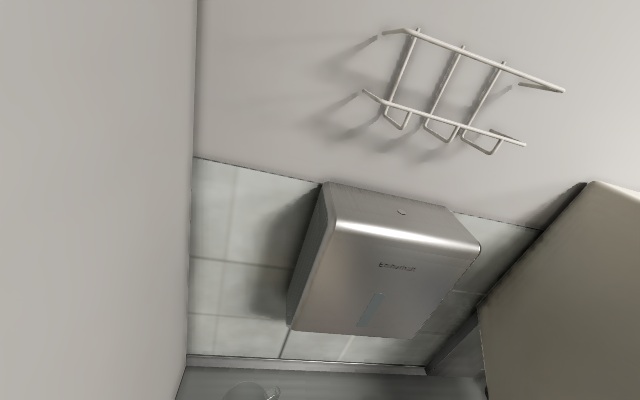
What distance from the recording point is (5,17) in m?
0.118

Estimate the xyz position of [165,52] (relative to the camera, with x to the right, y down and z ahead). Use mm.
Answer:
(-169, -162, 274)

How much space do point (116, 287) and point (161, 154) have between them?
159 millimetres

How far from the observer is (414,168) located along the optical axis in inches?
19.44

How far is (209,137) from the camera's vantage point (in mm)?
426

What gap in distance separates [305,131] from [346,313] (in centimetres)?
35.8

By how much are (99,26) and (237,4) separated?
0.219 metres

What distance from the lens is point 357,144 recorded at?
457mm

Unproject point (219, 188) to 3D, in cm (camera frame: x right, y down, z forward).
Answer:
(-18.9, -2.2, 47.1)

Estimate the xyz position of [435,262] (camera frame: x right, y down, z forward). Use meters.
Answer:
(0.204, 0.110, 0.442)

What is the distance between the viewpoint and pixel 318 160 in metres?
0.466

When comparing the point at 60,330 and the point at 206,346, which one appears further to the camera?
the point at 206,346

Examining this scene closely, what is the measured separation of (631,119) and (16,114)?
0.841m

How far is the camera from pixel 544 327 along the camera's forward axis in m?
0.561

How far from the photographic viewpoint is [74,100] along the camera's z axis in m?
0.167

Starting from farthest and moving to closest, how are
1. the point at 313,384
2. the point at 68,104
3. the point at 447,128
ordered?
the point at 313,384 → the point at 447,128 → the point at 68,104

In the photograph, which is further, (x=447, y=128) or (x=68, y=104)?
(x=447, y=128)

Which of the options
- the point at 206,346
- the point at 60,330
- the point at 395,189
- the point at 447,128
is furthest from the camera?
the point at 206,346

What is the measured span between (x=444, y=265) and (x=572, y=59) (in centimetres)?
40.1

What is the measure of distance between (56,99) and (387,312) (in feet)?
1.790

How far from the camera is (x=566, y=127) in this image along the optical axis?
0.477 m

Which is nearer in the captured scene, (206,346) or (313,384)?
(206,346)

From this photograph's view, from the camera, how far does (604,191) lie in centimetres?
50.6
